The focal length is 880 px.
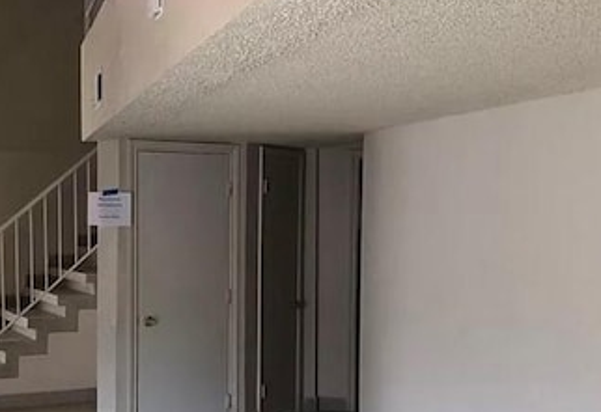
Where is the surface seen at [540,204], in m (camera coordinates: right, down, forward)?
(0.94, 0.00, 3.63)

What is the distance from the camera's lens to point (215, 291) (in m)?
5.91

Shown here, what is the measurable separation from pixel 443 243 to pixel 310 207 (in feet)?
8.39

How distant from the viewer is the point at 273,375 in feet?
21.0

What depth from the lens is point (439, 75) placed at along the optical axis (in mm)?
3094

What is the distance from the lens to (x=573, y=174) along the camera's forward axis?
3429mm

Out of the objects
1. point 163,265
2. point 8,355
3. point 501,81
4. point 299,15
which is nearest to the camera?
point 299,15

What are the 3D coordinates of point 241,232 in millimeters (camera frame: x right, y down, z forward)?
(-406, 180, 6006)

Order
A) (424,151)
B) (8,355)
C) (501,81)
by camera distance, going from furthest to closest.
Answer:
(8,355), (424,151), (501,81)

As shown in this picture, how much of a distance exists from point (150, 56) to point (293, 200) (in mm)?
3361

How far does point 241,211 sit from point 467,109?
237cm

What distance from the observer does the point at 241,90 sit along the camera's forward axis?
11.1ft

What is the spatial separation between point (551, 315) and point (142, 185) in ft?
9.58

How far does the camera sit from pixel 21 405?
6798 millimetres

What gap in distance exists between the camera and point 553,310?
3.52 m

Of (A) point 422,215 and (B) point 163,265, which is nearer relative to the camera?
(A) point 422,215

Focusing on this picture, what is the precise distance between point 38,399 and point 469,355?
4129 mm

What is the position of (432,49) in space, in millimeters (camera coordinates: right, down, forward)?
(375, -452, 2617)

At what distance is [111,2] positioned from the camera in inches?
171

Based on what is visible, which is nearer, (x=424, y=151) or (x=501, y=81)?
(x=501, y=81)

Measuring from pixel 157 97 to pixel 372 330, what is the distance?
2.14m

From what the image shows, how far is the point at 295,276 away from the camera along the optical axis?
263 inches

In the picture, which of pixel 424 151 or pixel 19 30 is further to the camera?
pixel 19 30
